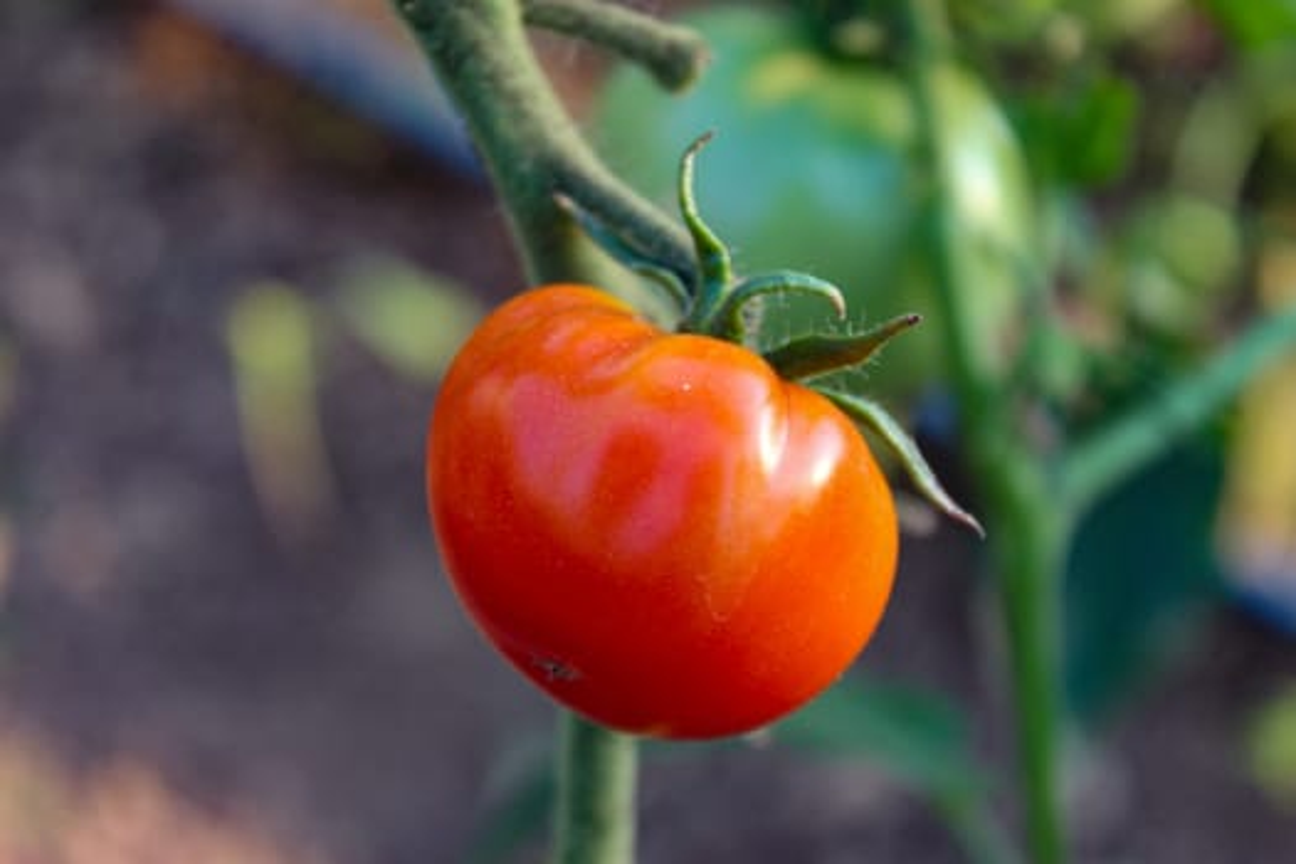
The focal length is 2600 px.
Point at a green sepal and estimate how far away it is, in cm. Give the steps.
Pixel: (902, 452)
Endpoints: (825, 388), (983, 536)
Size in the image = √((983 − 825)² + (536 − 388)²) = 216 px
Real size ≈ 2.7 cm
Distance from the camera = focal length × real size / size in the image = 2600 × 2.7 / 216 = 32.5 cm
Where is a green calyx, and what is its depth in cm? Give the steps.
Pixel: (736, 312)
Endpoints: (559, 198), (983, 534)
Size in the image = √((983 − 559)² + (534 − 198)²) = 541 px
Real size ≈ 6.9 cm
Distance from the camera = focal length × real size / size in the image = 2600 × 6.9 / 541 = 33.2 cm
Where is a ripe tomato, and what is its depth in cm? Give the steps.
Pixel: (655, 519)
Endpoints: (452, 371), (852, 657)
Size in the image = √((852 − 452)² + (657 − 371)²) = 492 px
Real size ≈ 6.1 cm
Distance from the camera = focal length × real size / size in the image = 2600 × 6.1 / 492 = 32.2 cm
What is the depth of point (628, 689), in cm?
32.8
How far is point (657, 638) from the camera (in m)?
0.323
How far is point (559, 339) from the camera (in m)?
0.326
